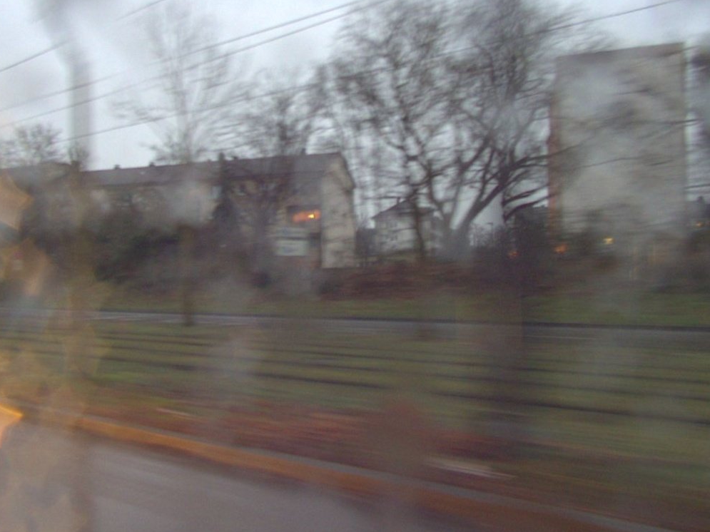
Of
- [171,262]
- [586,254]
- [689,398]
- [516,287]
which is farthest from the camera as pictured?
[171,262]

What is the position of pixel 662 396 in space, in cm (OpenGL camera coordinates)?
(348, -145, -857)

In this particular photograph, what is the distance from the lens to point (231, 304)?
3386 cm

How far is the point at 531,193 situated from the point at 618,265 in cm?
407

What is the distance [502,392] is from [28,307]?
40140 mm

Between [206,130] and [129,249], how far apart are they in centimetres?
2568

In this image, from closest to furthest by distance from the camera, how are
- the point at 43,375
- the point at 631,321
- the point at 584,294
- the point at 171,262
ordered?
the point at 43,375 → the point at 631,321 → the point at 584,294 → the point at 171,262

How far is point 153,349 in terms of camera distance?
14540 mm

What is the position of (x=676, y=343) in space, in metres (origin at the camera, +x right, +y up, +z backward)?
(10.18, -2.42, -24.02)

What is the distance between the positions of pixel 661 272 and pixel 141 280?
2796cm

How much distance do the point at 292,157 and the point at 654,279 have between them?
747 inches

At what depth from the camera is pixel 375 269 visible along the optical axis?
3262 centimetres

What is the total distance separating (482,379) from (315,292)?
2257cm

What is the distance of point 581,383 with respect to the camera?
9629 mm

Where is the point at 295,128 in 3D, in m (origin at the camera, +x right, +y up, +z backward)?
(-2.67, 5.89, -31.39)

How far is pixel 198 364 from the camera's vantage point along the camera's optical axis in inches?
460

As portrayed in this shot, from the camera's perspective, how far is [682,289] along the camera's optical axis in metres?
24.1

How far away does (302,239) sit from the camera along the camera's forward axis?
106 feet

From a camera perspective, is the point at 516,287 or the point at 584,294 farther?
the point at 516,287

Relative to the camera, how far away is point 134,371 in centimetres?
1063

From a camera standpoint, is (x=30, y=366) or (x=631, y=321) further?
(x=631, y=321)

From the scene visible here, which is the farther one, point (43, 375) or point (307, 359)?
point (307, 359)

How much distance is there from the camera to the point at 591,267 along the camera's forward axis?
2705cm
